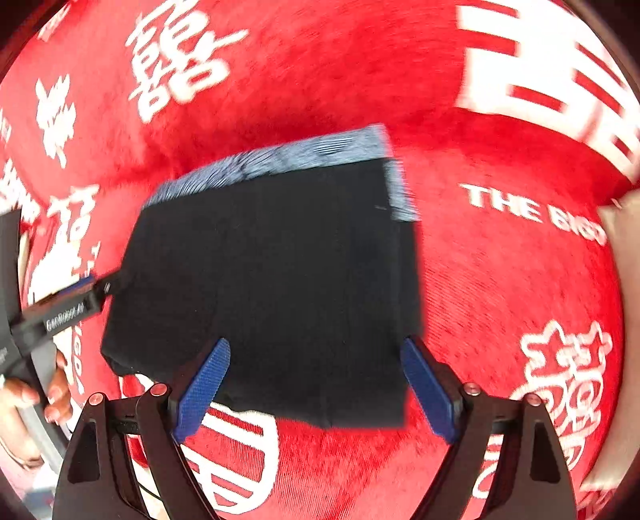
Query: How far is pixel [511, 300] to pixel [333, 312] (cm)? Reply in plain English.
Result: I get 14.4 centimetres.
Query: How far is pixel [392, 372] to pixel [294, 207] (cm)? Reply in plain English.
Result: I get 13.0 centimetres.
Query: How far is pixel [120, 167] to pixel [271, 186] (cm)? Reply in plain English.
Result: I get 28.7 centimetres.
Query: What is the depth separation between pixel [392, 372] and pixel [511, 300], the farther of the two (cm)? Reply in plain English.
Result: My estimate is 2.2 centimetres.
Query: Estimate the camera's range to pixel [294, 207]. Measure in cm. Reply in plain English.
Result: Estimated at 17.8 centimetres.
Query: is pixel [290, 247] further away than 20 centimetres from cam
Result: Nope.
